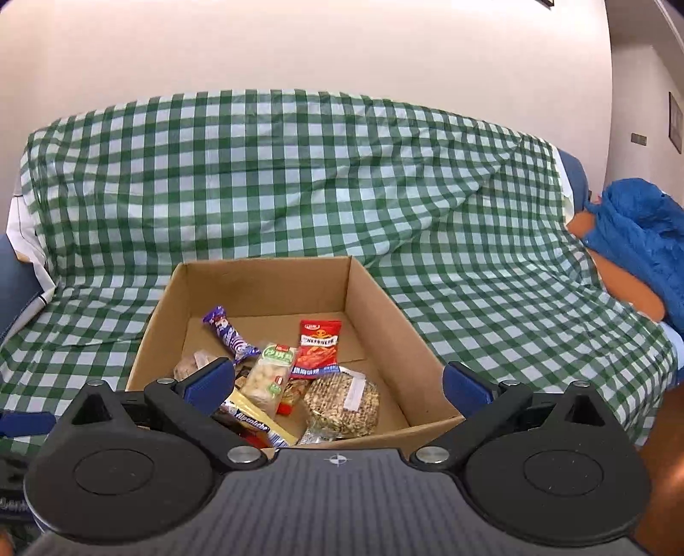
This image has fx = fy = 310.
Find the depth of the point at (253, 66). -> Its depth is about 27.9 in.
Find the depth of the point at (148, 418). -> Its depth is about 3.0 in.
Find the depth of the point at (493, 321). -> Its depth is about 24.3 in.
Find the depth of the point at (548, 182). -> Its depth is about 37.8 in.
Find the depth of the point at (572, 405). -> Its depth is about 2.6 in.
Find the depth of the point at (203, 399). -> Its depth is about 3.9 in.
